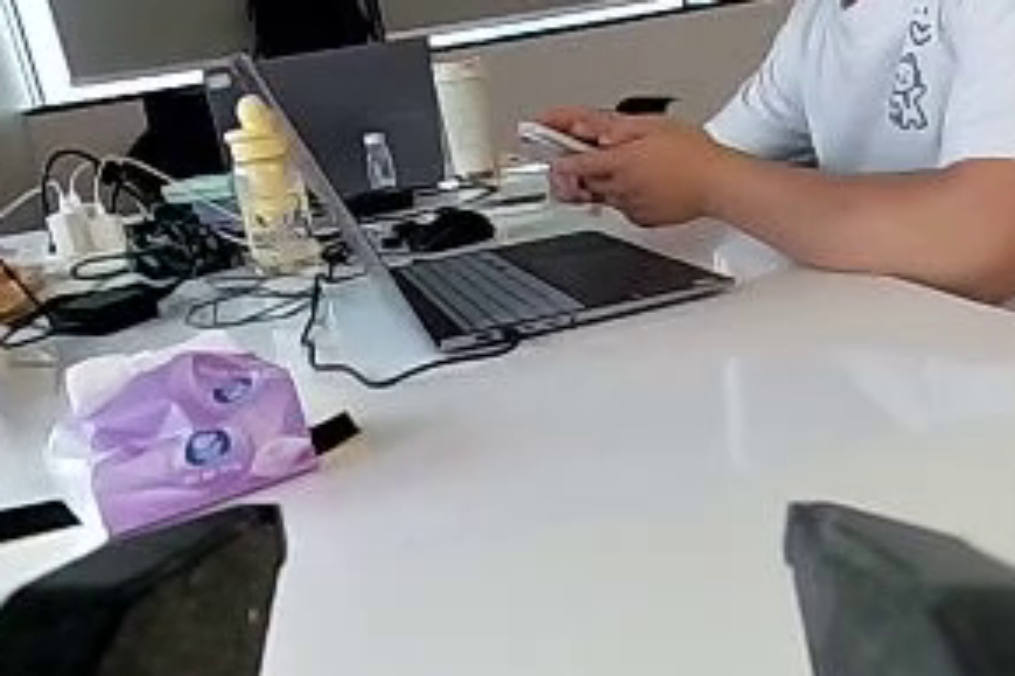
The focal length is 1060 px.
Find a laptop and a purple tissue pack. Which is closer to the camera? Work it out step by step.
Laptop: at (495, 292), depth ≈ 87.2 cm
Purple tissue pack: at (197, 429), depth ≈ 53.2 cm
Depths: 53.2 < 87.2
Answer: purple tissue pack
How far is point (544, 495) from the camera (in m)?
0.502
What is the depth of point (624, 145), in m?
0.913
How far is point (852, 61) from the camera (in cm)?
94.8
